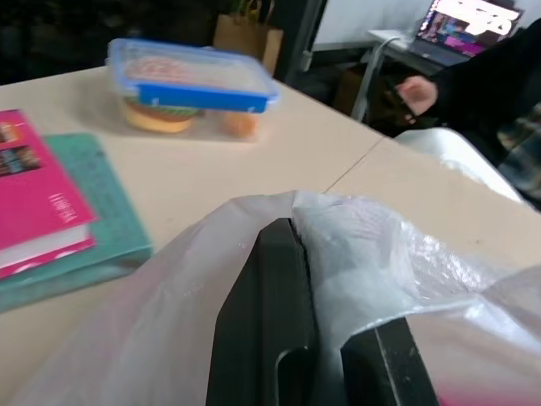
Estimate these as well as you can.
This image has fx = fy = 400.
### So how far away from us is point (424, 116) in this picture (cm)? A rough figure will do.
The range from the camera to point (424, 116) is 98 cm.

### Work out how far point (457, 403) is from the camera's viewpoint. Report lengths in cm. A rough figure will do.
The camera sees point (457, 403) at a depth of 13 cm.

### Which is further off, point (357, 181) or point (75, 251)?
Of point (357, 181) and point (75, 251), the more distant from the viewpoint is point (357, 181).

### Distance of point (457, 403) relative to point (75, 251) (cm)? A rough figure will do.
Point (75, 251) and point (457, 403) sit about 25 cm from each other.

